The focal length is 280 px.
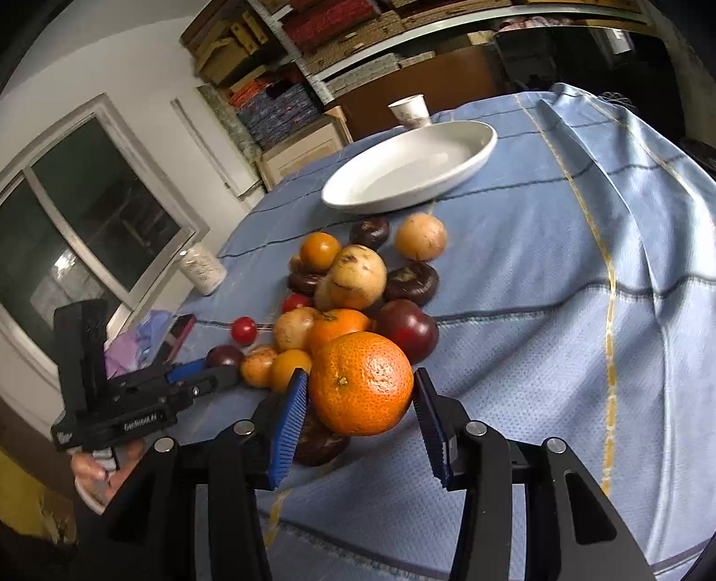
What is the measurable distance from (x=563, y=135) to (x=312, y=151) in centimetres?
140.9

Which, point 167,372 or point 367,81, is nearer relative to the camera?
point 167,372

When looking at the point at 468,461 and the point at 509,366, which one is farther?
the point at 509,366

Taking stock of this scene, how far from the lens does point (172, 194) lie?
4.111 feet

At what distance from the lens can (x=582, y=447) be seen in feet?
0.271

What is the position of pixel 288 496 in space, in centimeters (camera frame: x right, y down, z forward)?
(-3.7, 10.8, 11.5)

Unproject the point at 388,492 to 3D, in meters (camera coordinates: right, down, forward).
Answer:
(0.014, 0.096, 0.108)

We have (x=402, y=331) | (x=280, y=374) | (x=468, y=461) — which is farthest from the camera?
(x=280, y=374)

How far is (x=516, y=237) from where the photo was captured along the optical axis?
0.655ft

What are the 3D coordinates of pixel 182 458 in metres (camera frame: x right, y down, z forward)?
(-0.052, 0.048, 0.059)

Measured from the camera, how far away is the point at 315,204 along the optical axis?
0.487m

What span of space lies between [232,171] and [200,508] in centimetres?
178.4

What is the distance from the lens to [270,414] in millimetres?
83

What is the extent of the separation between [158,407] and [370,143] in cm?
67.8

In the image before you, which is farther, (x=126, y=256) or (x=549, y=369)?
(x=126, y=256)

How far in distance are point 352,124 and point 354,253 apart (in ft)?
4.637

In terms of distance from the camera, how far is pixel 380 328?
165mm

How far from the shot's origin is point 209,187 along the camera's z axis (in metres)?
1.398

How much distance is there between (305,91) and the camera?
51.01 inches

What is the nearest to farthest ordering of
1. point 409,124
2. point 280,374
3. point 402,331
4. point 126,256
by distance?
point 402,331 < point 280,374 < point 409,124 < point 126,256

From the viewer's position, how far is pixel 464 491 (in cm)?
9.8

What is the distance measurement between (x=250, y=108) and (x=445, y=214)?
1797mm

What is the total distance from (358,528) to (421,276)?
0.542 ft
